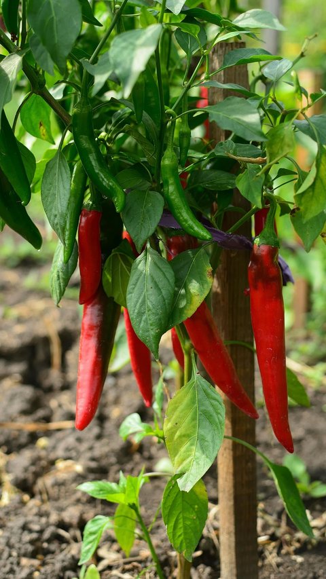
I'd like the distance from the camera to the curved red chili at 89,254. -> Approx. 27.5 inches
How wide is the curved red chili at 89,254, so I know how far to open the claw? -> Approx. 0.6 inches
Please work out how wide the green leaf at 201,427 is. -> Approx. 1.6 inches
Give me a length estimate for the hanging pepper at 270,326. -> Approx. 7.2 inches
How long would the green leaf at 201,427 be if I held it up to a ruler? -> Approx. 3.2 inches
